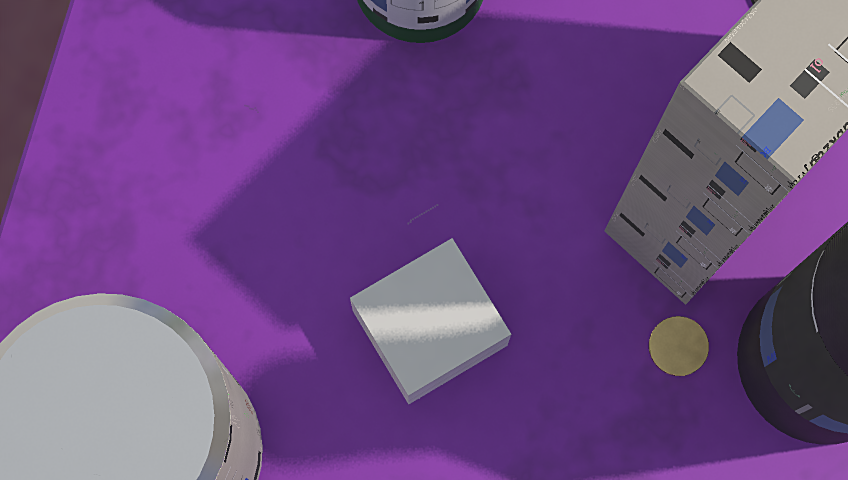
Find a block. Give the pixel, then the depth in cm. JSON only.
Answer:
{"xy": [430, 321], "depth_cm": 56.2}

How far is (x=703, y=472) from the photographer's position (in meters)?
0.579

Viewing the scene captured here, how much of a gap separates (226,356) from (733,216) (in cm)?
19.8

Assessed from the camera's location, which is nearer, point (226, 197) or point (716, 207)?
point (716, 207)

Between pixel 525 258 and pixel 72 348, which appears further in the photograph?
pixel 525 258

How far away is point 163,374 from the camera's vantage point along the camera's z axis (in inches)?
18.67

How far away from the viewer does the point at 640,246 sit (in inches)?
22.63

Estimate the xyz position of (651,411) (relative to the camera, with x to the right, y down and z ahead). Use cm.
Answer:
(7.9, 6.0, 58.3)

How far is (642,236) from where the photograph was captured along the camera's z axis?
0.563 metres

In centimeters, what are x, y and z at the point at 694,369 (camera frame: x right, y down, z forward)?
(9.4, 4.5, 58.4)

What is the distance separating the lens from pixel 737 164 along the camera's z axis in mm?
439

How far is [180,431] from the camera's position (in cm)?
47.1

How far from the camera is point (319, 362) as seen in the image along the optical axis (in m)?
0.586

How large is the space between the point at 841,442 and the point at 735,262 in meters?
0.072

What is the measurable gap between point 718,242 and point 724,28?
0.135 m

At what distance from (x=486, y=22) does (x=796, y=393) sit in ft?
0.593

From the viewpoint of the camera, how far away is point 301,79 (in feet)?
1.994

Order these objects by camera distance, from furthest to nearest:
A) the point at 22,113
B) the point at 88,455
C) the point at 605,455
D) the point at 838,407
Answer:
the point at 22,113
the point at 605,455
the point at 838,407
the point at 88,455
